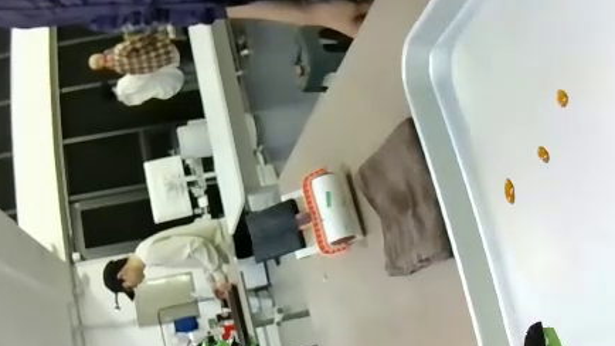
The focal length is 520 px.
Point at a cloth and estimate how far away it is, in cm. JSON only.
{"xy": [394, 179], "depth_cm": 61.8}
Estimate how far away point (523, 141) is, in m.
0.39
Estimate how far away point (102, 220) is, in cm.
591.6
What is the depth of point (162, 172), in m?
5.08
